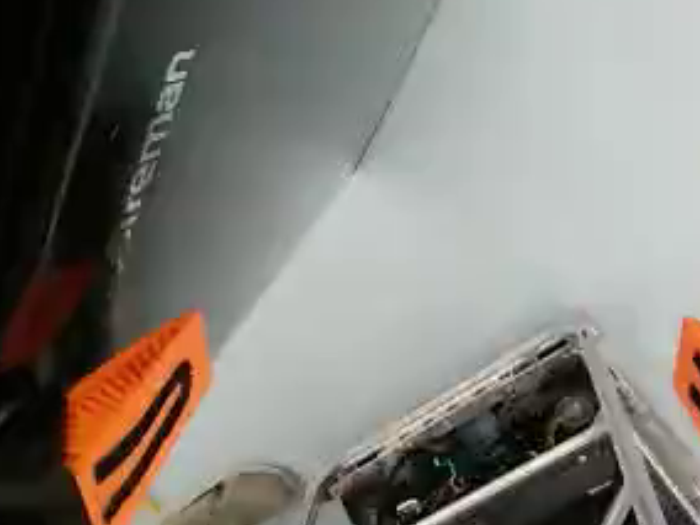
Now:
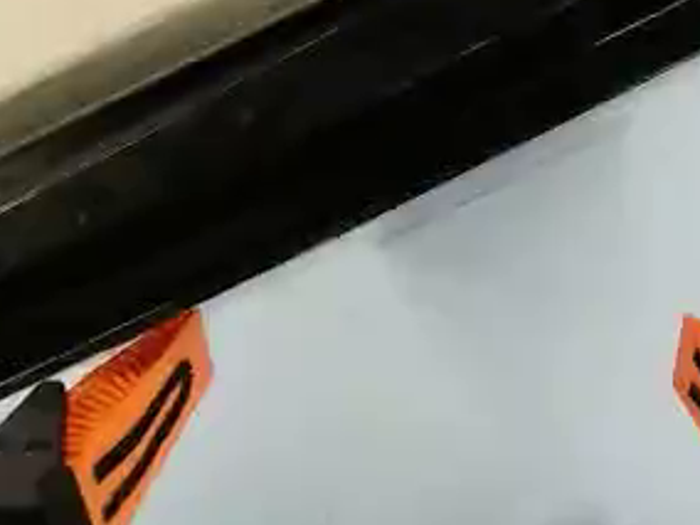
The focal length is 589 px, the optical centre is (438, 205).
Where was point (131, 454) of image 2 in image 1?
on the gripper
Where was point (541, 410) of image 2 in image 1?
[477, 220]
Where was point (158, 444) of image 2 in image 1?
on the gripper
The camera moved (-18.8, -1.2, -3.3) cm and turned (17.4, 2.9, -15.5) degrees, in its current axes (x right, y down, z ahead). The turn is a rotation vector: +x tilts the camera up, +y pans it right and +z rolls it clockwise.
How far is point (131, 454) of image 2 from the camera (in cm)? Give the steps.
In image 1: it moves with the camera, so can't triangulate
Depth by eye ≈ 13.6 cm
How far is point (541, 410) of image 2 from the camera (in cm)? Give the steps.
In image 1: (477, 220)
Lens distortion: small
With the camera's turn undone = (477, 220) rotated by (-17.4, -2.9, 15.5) degrees = (418, 410)
Shift in x = 418 - 541 = -123 px
Pixels from centre = 418 - 438 = -20 px
Depth = (focal length × move right - pixels from centre × move ahead) / shift = (589 × (-18.8) - (-20) × (-3.3)) / (-123) = (-11073.2 - 66) / (-123) = -11139.2 / (-123) = 90.6 cm
